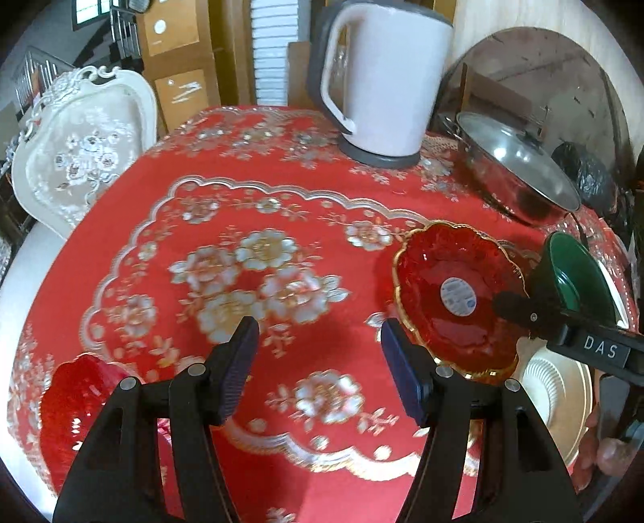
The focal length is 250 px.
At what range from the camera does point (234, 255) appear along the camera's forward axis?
23.8 centimetres

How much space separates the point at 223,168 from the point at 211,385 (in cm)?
32.6

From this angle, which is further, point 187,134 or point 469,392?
point 187,134

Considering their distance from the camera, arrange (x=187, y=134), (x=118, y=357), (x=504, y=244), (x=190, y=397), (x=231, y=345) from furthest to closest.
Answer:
(x=187, y=134), (x=504, y=244), (x=118, y=357), (x=231, y=345), (x=190, y=397)

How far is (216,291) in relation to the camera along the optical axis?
0.705 feet

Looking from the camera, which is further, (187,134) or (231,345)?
(187,134)

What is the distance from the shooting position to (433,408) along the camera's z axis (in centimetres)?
6.2

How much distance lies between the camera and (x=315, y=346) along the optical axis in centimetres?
19.1

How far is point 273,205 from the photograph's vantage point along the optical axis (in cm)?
27.9

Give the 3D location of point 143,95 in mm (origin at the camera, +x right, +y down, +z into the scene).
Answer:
(-466, -447, 420)

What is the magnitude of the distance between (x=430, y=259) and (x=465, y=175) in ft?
0.748

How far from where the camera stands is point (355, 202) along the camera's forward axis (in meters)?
0.287

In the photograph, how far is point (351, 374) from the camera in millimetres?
179

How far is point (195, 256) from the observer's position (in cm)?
23.5

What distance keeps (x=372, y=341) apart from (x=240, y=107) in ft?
1.848

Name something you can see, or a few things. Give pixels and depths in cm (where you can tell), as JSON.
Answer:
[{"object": "carved white chair", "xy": [81, 145]}, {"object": "white kettle", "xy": [387, 77], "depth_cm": 23.1}, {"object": "steel pot", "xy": [519, 177]}, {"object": "cream ribbed plate", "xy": [560, 386]}, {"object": "red tablecloth", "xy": [282, 193], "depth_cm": 29.2}]

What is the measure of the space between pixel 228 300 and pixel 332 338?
3.82 inches

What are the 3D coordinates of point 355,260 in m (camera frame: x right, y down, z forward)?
(0.036, -0.003, 0.240)
